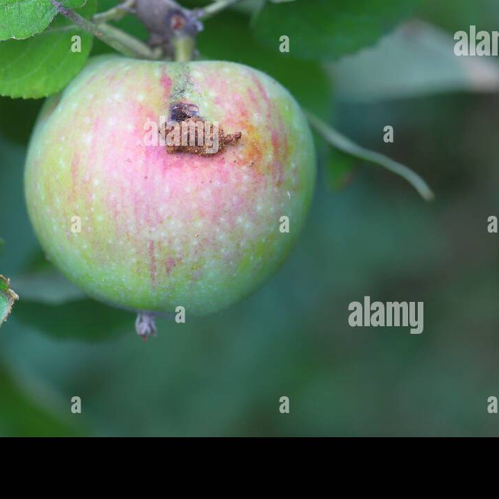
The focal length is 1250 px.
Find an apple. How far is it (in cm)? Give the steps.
Position in the image: (171, 181)
Edges: (27, 192), (314, 173)
Span in pixels = √((314 - 27)² + (192 - 173)²) = 288 px
Real span ≈ 5.8 cm
Depth = focal length · real span / span in pixels = 1250 · 5.8 / 288 = 25.2 cm
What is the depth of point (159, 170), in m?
0.248
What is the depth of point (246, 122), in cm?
25.4
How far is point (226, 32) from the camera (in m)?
0.324
